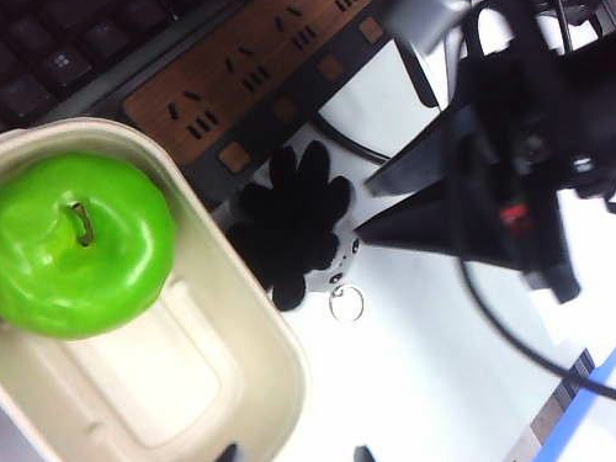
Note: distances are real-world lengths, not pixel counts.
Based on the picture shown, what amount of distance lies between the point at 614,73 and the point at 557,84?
0.021 metres

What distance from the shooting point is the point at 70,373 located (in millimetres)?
280

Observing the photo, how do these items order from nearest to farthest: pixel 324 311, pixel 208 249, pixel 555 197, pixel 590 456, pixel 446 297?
pixel 555 197, pixel 208 249, pixel 324 311, pixel 446 297, pixel 590 456

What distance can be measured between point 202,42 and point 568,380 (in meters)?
0.366

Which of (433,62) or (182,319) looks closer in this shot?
(182,319)

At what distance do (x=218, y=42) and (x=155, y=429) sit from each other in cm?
20.5

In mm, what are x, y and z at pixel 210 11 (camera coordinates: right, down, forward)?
(-53, -119, 309)

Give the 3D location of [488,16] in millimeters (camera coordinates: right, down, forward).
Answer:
(150, -178, 455)

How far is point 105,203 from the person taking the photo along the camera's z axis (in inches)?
9.07

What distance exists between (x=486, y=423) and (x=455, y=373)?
44 millimetres

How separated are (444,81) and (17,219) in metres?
0.314

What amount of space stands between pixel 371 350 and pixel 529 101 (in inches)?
7.65

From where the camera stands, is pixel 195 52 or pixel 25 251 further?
pixel 195 52

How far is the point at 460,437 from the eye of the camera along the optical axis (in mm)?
378

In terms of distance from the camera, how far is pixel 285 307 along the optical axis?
0.929ft

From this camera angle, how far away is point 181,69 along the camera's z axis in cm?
29.7

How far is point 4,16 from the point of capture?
25.5cm

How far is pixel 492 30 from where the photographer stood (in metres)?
0.454

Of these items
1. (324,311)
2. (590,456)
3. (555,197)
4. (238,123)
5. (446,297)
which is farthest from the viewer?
(590,456)

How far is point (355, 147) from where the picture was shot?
14.61 inches

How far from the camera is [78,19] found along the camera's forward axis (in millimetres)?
270

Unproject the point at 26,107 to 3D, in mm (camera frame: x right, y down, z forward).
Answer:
(-122, -54, 257)

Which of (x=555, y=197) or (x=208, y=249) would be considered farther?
(x=208, y=249)
